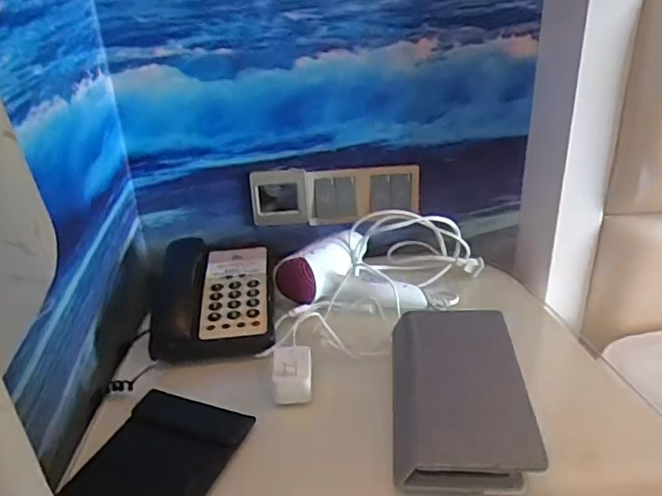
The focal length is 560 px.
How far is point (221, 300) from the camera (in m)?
0.726
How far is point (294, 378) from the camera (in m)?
0.620
